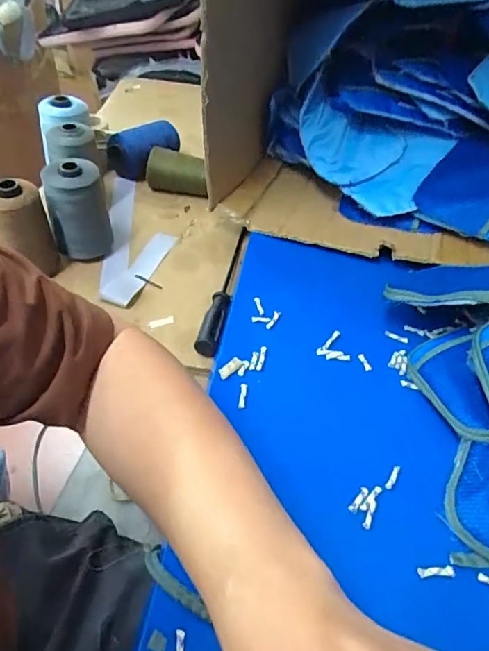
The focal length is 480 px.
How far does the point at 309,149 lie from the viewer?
0.67 metres

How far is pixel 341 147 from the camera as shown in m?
0.69

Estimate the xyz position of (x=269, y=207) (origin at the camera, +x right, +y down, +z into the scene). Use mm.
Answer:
(35, -168, 684)

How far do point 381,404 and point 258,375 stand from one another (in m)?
0.12

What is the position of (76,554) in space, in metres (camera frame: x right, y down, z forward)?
(-0.144, 0.197, 0.411)

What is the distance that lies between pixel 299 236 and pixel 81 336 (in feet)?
1.34

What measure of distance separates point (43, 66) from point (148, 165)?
120.0 cm

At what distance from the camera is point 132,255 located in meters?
0.62

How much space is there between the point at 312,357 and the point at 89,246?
31.1 centimetres

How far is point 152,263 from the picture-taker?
618 mm

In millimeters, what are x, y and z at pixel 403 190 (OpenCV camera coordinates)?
(210, -179, 636)

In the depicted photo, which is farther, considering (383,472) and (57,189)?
(57,189)

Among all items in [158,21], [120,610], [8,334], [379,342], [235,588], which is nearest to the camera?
[235,588]

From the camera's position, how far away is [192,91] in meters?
1.02

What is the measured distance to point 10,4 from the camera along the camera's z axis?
1365 millimetres

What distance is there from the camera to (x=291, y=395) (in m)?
0.47

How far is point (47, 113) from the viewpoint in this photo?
0.66m

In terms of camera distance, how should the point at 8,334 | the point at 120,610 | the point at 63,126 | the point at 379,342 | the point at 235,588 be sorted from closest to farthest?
the point at 235,588, the point at 8,334, the point at 120,610, the point at 379,342, the point at 63,126

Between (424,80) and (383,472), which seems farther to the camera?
(424,80)

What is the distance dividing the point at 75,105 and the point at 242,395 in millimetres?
482

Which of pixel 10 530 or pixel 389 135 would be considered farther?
pixel 389 135

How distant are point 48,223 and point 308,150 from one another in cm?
36.1

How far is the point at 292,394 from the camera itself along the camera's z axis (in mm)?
470
